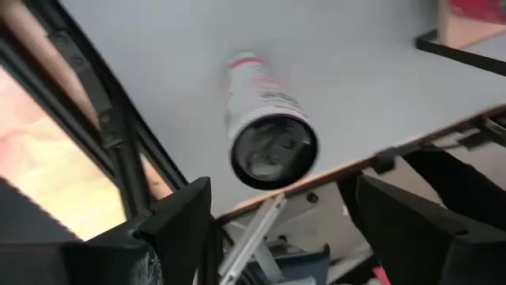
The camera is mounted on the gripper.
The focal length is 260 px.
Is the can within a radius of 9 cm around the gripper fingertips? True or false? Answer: true
